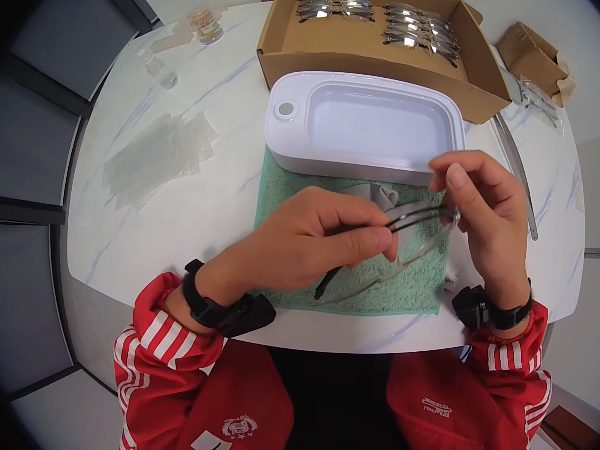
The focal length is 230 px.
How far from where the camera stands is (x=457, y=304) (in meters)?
0.20

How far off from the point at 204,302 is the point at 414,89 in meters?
0.31

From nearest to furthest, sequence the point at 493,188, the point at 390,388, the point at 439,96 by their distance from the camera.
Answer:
the point at 493,188 < the point at 439,96 < the point at 390,388

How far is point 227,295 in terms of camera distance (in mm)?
187

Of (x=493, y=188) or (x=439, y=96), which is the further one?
(x=439, y=96)

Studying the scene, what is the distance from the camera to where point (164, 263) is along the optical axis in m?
0.29

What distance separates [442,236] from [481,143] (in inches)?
6.72

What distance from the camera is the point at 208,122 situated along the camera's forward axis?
0.29 metres

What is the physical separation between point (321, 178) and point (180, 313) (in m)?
0.22

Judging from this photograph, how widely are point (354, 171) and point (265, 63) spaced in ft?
0.54

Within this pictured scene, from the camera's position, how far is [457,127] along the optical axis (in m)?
0.19

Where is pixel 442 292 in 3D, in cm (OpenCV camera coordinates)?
(18.5, 8.8, 24.9)

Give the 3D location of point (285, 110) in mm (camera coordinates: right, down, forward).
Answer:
(-16, -111, 205)

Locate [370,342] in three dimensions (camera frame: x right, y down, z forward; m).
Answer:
(0.089, 0.154, 0.263)

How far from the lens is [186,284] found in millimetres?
199

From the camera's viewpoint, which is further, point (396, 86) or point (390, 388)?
point (390, 388)

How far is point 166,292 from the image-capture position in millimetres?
228

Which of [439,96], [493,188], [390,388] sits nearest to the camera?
[493,188]

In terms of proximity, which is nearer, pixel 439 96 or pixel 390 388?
pixel 439 96

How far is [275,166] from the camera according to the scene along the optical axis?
0.27 metres

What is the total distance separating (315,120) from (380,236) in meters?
0.15

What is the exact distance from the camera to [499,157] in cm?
25.0

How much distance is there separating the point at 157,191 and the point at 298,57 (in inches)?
10.22
